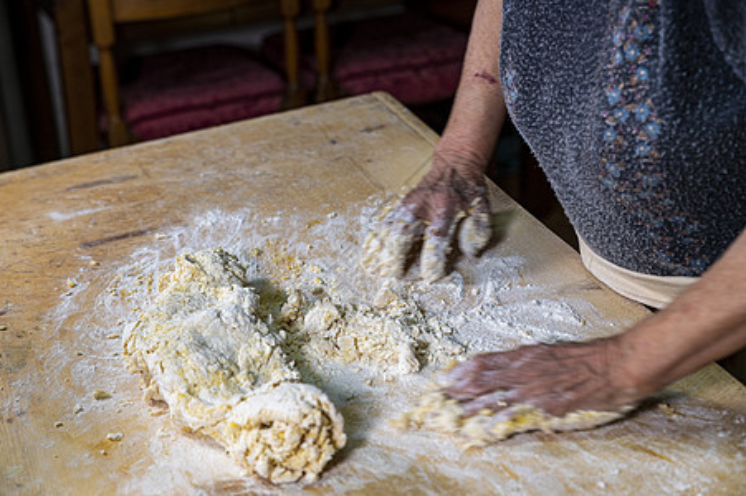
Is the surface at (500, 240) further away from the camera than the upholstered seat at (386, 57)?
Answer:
No.
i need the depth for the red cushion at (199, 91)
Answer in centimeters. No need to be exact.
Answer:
Around 242 centimeters.
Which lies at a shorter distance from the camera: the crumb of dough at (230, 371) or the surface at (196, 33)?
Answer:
The crumb of dough at (230, 371), it seems.
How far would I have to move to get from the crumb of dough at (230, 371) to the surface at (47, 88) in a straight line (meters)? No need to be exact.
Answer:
Straight line: 1.60 meters.
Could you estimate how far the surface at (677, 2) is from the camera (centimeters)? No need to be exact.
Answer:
I'd say 114 centimeters.
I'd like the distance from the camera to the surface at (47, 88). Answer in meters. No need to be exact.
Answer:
Somewhere near 2.64 meters.
